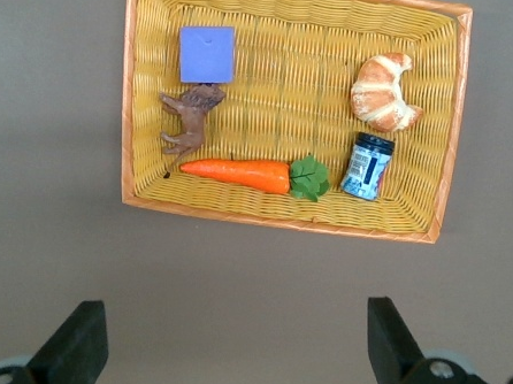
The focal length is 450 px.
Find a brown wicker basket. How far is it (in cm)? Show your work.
Pixel: (305, 37)
Opposite edges: (124, 84), (459, 125)
Span in pixels = sqrt((459 - 124)^2 + (125 - 84)^2) = 337 px
Physical span ≈ 39.7 cm
Depth = focal length * physical span / span in pixels = 450 * 39.7 / 337 = 53.0 cm
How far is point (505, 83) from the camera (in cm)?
57.7
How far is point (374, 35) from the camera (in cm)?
56.2
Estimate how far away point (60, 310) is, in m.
0.62
